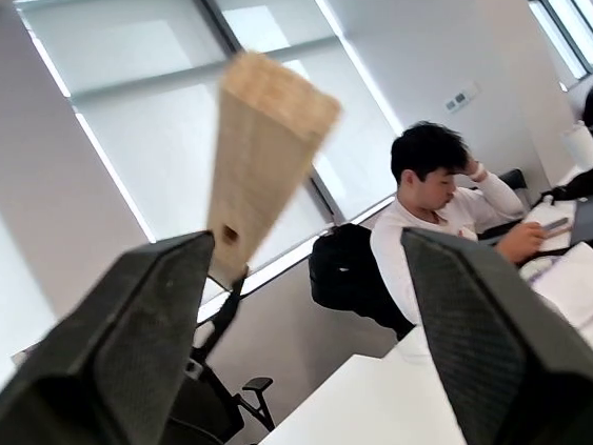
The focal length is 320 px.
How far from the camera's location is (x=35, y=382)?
0.05m

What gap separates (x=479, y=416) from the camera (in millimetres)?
65

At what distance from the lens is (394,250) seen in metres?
0.92

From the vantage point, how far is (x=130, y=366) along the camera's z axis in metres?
0.06

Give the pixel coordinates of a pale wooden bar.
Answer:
[264, 137]

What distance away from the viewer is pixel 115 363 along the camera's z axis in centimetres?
5.7

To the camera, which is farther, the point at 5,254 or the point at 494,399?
the point at 5,254

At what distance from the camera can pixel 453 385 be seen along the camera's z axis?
0.241 ft

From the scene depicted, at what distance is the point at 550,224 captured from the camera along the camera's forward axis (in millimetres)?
932

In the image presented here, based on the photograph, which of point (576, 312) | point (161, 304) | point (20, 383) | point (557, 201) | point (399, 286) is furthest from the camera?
point (557, 201)

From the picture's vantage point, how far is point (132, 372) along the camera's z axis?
62mm

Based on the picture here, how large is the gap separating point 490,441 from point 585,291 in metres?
0.60

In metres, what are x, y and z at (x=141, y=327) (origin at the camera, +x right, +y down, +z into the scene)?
(-0.031, 0.021, 0.063)

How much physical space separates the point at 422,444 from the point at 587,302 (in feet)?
1.09

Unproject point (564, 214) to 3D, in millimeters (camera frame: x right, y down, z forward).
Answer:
(793, -25, 947)

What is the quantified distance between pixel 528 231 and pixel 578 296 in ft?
1.27

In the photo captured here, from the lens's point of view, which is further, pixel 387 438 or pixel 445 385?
pixel 387 438

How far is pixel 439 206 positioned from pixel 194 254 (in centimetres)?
97.3
